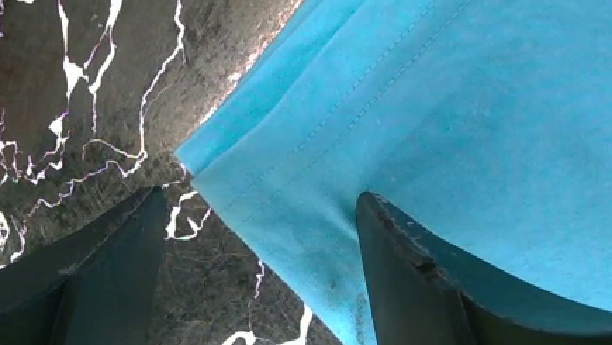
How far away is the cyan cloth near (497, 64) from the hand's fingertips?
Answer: roughly 2.8 inches
